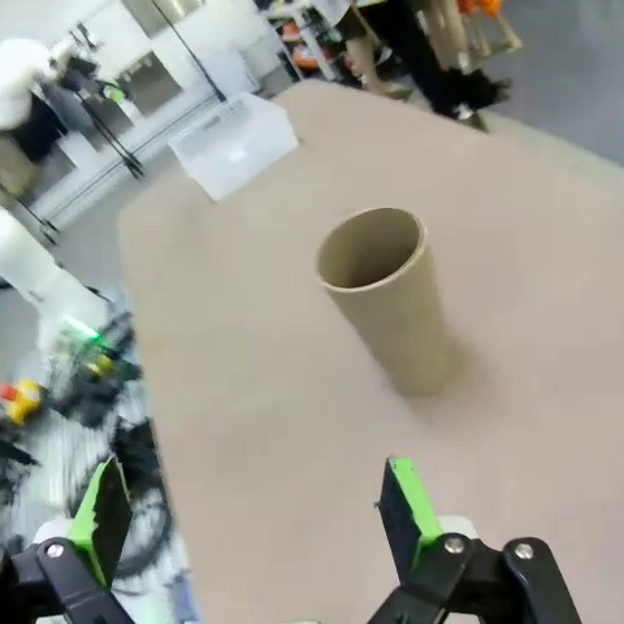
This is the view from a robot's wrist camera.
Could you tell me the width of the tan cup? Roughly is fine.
3 inches
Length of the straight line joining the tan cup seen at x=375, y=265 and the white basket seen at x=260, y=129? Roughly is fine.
20 inches
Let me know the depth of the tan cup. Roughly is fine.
15 inches
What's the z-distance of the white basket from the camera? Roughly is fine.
30 inches
